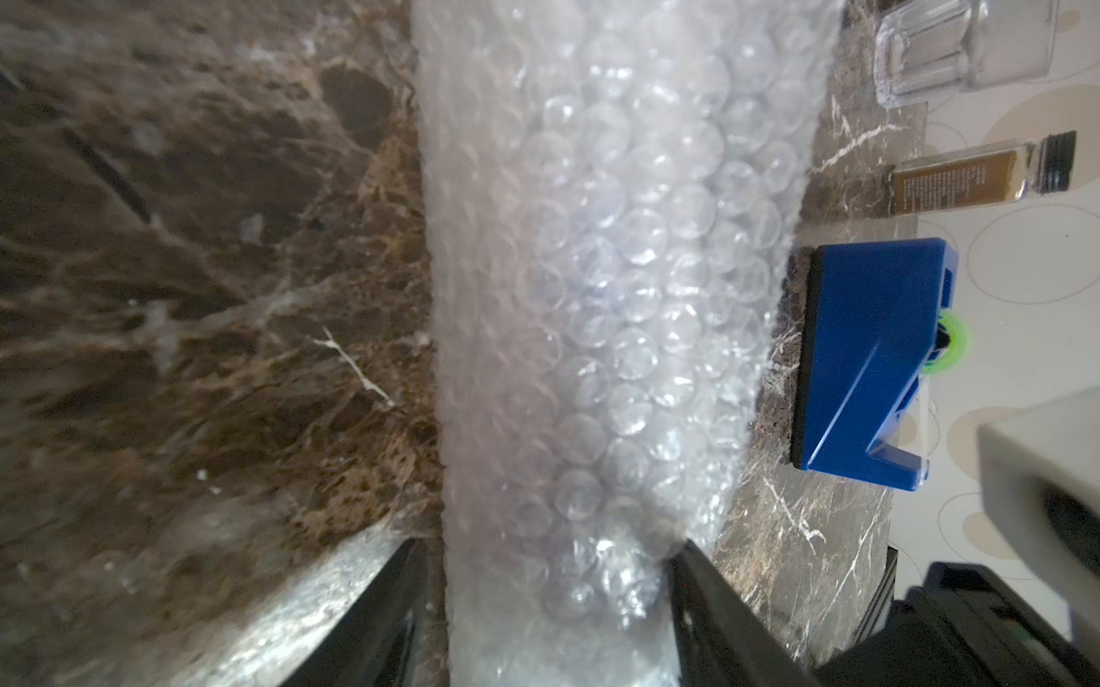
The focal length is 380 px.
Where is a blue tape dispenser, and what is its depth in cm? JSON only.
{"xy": [863, 356], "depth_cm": 24.8}
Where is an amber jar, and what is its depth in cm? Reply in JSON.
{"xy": [963, 178], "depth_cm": 32.9}
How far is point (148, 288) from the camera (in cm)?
7.5
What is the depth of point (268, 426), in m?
0.088
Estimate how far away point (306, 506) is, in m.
0.094
